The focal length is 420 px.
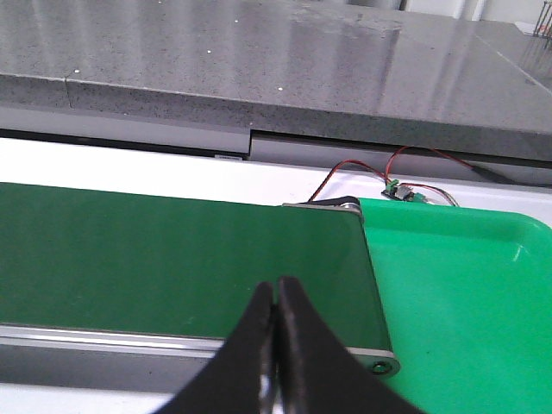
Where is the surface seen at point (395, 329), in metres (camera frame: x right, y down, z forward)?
(0.110, 0.118, 0.383)

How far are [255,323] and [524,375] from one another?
36.3 cm

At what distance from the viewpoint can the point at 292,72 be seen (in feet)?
2.046

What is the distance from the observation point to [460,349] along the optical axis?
371mm

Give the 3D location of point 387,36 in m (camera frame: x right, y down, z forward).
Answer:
(0.224, -0.313, 0.836)

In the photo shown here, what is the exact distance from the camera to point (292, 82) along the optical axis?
0.596 meters

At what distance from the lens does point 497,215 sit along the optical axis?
491mm

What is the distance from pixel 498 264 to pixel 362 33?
1.795 ft

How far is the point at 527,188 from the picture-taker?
601mm

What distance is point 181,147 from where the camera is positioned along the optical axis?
23.44 inches

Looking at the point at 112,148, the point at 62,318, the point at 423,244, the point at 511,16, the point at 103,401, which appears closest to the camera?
the point at 62,318

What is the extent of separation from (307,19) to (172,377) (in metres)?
0.766

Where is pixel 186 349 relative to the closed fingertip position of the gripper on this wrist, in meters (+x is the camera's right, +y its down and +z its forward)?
(-0.061, 0.070, 0.169)

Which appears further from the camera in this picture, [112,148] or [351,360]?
[112,148]

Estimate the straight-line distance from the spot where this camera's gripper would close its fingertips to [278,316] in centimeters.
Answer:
2.6

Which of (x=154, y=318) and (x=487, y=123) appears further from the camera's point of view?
(x=487, y=123)

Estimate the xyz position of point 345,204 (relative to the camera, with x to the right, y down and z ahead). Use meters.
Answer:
(0.071, 0.008, 0.417)

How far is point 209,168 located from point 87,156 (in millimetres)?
159

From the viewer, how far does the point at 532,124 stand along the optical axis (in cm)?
55.6

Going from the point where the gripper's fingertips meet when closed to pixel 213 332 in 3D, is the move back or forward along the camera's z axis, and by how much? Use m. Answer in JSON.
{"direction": "forward", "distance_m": 0.172}

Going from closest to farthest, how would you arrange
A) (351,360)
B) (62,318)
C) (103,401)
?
1. (351,360)
2. (62,318)
3. (103,401)

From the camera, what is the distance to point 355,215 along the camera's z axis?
40.5cm

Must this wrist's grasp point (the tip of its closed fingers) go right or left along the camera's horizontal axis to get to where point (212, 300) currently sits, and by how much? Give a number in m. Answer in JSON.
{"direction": "left", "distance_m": 0.047}

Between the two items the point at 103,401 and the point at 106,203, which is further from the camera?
the point at 106,203

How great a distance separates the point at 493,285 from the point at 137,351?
35.3 centimetres

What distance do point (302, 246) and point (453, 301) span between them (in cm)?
16.9

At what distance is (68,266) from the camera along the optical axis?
12.55 inches
